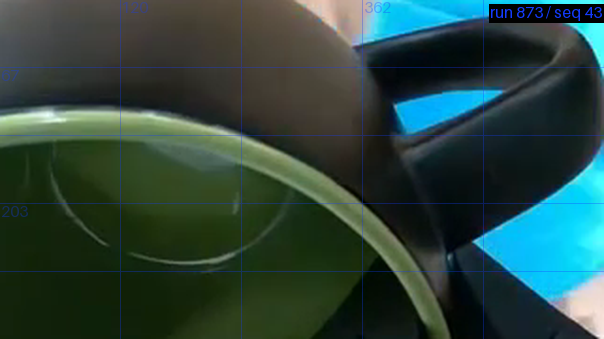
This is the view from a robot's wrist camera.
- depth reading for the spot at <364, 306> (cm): 7.7
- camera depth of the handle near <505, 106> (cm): 9.0
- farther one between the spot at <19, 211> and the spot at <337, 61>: spot at <19, 211>
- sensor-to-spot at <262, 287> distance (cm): 13.9
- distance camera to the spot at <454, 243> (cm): 9.2
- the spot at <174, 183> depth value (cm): 13.8
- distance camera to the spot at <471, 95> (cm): 31.8
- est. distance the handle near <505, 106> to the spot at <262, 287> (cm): 7.2
